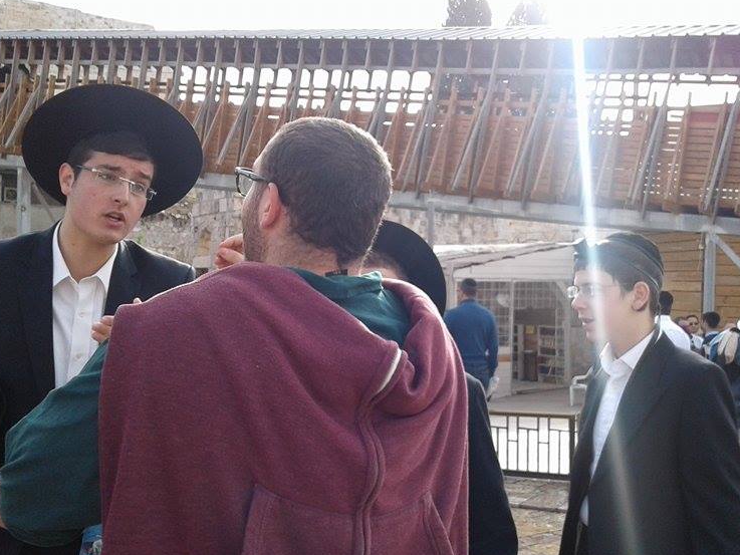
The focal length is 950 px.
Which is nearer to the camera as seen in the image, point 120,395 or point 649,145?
point 120,395

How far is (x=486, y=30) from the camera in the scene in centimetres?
1867

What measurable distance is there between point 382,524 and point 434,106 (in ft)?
53.4

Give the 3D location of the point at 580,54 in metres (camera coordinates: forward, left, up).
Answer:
(16.38, -3.65, 3.86)

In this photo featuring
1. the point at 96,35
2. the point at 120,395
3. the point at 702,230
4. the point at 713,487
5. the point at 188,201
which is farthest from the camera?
the point at 188,201

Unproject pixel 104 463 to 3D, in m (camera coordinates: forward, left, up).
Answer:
(1.59, 0.44, -0.31)

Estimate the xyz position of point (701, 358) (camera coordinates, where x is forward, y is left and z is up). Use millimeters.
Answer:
(3383, -1191, -292)

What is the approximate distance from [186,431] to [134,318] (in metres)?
0.20

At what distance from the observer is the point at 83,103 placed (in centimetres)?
279

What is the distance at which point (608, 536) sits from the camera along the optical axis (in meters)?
3.26

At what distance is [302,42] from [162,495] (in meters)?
18.5

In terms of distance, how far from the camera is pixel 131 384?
5.07 feet

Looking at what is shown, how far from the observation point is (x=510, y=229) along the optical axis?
107 feet

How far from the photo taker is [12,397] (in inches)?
101

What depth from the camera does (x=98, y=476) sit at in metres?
1.69

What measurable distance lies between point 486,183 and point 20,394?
1443 cm

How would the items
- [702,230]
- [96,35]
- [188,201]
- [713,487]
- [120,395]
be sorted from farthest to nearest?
[188,201]
[96,35]
[702,230]
[713,487]
[120,395]

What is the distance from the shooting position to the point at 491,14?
43.2 m

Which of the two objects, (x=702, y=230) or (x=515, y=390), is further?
(x=515, y=390)

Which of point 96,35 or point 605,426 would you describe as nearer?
point 605,426

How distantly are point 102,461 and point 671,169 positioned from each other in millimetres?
14518

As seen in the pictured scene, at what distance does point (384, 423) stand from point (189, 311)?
39cm

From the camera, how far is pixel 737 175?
14607 mm
